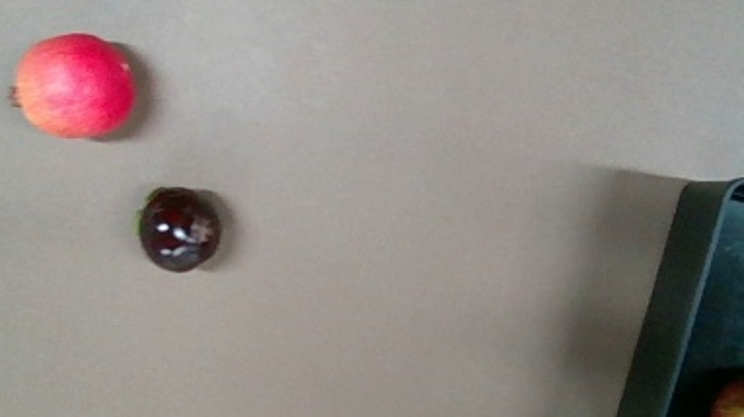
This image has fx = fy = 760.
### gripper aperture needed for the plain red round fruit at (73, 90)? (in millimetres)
79 millimeters

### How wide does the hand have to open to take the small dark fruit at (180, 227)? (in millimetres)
57 millimeters

